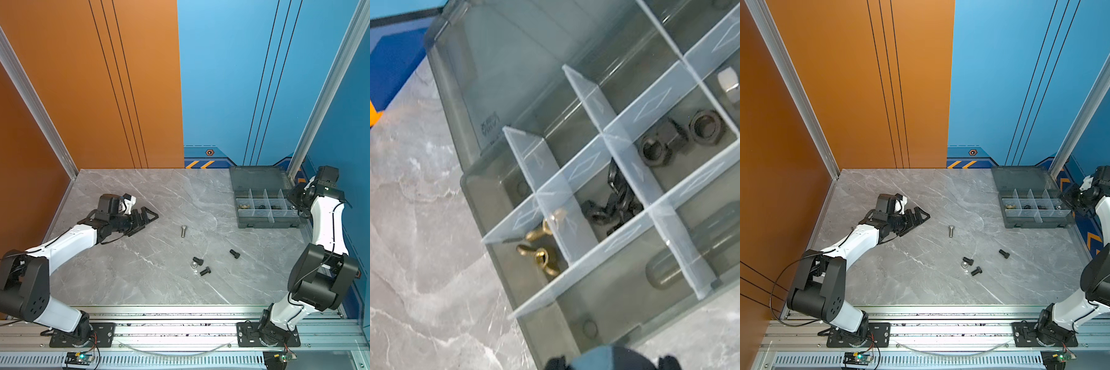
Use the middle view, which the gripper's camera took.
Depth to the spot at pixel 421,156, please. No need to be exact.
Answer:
~48 centimeters
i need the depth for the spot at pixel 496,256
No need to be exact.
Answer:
~33 centimeters
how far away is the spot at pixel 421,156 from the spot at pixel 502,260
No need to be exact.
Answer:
~21 centimeters
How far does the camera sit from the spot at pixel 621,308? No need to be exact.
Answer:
~30 centimeters
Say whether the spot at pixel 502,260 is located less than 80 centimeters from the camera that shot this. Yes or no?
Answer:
yes
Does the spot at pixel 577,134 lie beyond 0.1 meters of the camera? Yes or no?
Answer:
yes
